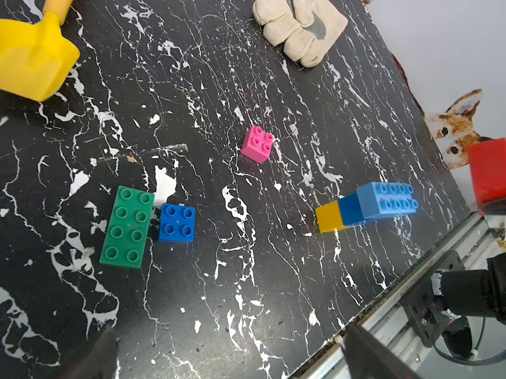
Operator: In a copy of this image mirrored left-to-right, is the green flat brick located at x=127, y=226 to the left or right of the pink brick located at x=257, y=143?
Robot: right
Operator: With x growing to the right, is centre_x minus the dark blue brick located at x=176, y=222's x less than zero?
Robot: no
Operator: If a tool sits on the left side of the green flat brick located at x=127, y=226 in the camera's view and pushes it sideways, will the green flat brick located at x=127, y=226 move away from the gripper?
Robot: no
Operator: From the camera's spot, on which side of the pink brick located at x=257, y=143 should I tell someone to look for the light blue block located at x=365, y=206, right or left?
Robot: right
Operator: In a per-half count of items, which half's total, left or right, does the dark blue brick located at x=176, y=222 add to?
Robot: left
Operator: If a hand at the photo's centre retreats from the light blue block located at x=365, y=206, does it go right or left?
Robot: left
